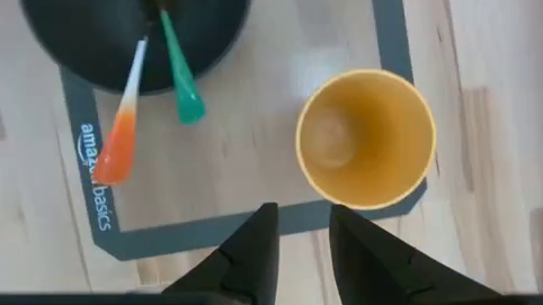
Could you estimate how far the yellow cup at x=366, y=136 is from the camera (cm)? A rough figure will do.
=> 30 cm
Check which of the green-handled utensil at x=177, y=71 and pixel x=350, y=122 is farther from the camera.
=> pixel x=350, y=122
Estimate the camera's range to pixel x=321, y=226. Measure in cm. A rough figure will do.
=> 32 cm
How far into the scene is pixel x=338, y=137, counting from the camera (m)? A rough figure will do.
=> 0.31 m
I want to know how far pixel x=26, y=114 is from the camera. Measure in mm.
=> 302 mm
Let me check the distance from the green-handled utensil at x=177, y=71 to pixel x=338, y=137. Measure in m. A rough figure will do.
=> 0.15 m
